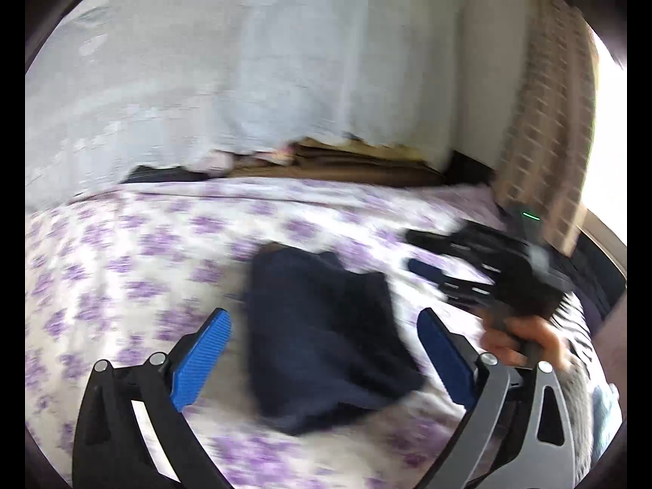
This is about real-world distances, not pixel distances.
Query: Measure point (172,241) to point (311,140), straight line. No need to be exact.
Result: Approximately 41 centimeters.
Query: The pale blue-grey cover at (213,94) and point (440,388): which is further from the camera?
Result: The pale blue-grey cover at (213,94).
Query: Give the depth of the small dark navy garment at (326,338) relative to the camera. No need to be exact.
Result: Approximately 23 centimeters.
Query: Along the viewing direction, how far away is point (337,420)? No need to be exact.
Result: Approximately 16 centimeters.
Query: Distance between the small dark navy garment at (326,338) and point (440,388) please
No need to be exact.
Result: Approximately 14 centimeters.
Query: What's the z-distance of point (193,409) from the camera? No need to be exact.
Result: Approximately 14 centimeters.
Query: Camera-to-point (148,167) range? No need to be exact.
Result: Approximately 45 centimeters.
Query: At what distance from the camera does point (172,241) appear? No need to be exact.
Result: Approximately 32 centimeters.
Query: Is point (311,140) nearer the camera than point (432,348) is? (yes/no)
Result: No.
